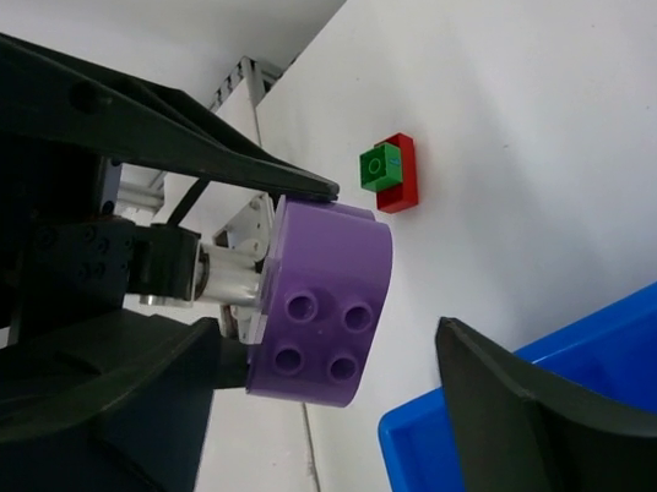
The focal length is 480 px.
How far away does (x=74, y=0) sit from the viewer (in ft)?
1.97

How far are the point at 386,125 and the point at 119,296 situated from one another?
0.33 metres

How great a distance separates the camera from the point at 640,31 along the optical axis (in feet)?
1.00

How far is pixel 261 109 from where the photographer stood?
65.7 centimetres

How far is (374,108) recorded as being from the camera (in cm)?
48.5

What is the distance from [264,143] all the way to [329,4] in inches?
8.53

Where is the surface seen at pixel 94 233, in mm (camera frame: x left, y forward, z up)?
(87, 181, 5)

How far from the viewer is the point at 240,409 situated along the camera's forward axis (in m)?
0.56

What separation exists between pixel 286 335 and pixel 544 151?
27.8 cm

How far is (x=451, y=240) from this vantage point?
387 mm

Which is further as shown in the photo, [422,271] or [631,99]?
[422,271]

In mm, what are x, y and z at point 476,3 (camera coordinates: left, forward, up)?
(-125, 409, 207)

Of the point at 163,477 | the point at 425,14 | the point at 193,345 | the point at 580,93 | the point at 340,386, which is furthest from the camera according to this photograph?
the point at 425,14

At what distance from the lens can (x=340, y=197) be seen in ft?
1.65

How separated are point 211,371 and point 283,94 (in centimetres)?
54.0

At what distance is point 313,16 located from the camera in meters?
0.68

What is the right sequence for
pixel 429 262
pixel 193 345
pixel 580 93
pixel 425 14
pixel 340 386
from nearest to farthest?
1. pixel 193 345
2. pixel 340 386
3. pixel 580 93
4. pixel 429 262
5. pixel 425 14

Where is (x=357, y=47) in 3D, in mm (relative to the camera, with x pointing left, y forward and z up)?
(-31, 523, 215)

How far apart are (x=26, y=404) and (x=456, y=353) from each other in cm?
11.8

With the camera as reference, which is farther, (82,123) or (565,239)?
(565,239)

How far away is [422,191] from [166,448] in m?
0.35

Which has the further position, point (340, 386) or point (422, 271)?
point (422, 271)

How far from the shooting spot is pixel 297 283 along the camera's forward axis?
134 mm
